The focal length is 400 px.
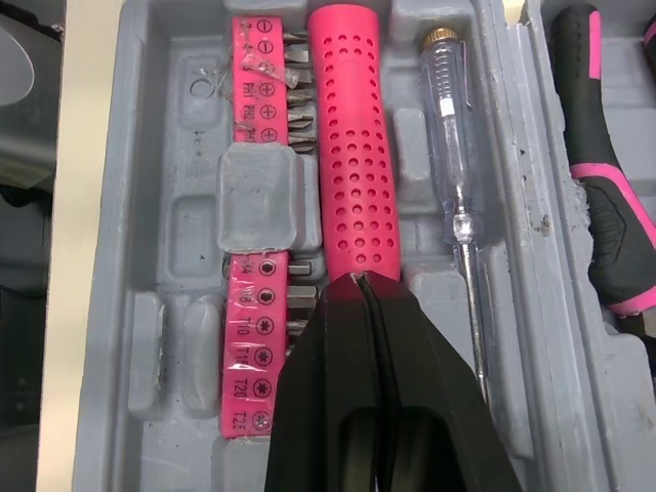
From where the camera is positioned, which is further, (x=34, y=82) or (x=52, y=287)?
(x=34, y=82)

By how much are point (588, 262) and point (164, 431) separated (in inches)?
4.78

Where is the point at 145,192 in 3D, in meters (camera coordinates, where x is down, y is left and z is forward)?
(-0.016, 0.054, 0.115)

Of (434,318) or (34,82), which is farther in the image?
(34,82)

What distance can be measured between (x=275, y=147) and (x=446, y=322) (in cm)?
6.6

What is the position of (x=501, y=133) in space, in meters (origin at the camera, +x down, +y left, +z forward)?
(-0.033, -0.049, 0.113)

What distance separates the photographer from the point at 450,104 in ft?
0.400

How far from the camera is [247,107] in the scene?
118 millimetres

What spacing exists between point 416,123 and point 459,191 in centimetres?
2.5

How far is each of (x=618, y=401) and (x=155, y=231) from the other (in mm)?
132

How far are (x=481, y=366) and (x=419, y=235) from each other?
3.9 centimetres

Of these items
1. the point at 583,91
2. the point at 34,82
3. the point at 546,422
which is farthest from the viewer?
the point at 34,82

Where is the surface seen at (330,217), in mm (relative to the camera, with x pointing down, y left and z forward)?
(-8, 0, 109)

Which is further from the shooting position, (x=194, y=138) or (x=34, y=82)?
(x=34, y=82)

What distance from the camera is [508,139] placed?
0.369ft

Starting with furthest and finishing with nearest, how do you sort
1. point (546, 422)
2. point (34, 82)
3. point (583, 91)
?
point (34, 82) > point (583, 91) > point (546, 422)

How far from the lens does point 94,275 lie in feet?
0.340

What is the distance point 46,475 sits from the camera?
0.350ft

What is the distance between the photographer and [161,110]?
12.6cm

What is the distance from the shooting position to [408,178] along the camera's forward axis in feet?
0.388

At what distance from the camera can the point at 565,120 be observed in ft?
0.395

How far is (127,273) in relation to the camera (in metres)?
0.106
